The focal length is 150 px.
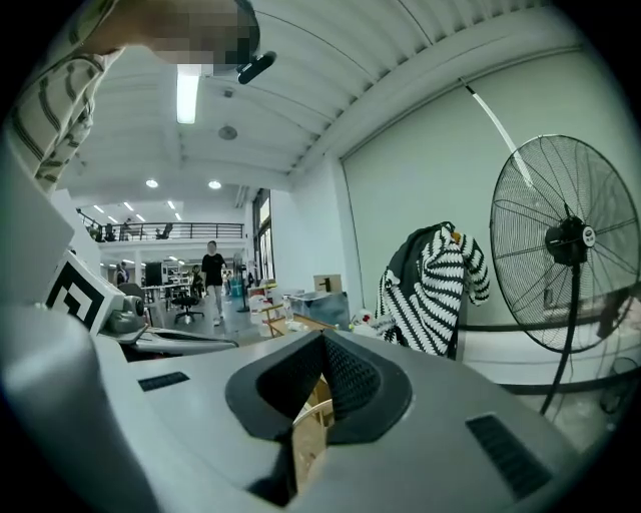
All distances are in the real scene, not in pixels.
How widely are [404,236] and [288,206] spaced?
216.5 centimetres

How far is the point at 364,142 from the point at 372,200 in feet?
2.595

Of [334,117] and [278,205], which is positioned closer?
[334,117]

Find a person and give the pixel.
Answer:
(213, 276)

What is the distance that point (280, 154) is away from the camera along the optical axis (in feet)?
6.762

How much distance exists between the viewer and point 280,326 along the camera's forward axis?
3.626ft

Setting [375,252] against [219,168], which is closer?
[375,252]

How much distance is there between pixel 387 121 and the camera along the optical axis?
1.291 m

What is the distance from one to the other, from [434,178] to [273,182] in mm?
2394

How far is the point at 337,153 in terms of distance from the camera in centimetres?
184.5

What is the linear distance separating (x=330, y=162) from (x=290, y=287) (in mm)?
2168

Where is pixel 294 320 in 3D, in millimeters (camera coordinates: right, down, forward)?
(-228, 552, 1228)

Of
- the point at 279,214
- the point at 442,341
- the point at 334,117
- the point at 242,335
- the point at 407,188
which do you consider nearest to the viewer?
the point at 442,341

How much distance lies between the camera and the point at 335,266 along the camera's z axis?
1804 millimetres

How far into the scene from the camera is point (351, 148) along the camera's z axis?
1.753 m

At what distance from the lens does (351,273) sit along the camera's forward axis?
1686 mm

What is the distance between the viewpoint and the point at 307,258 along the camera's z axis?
2279 millimetres

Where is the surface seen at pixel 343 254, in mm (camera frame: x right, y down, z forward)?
(241, -7, 1691)
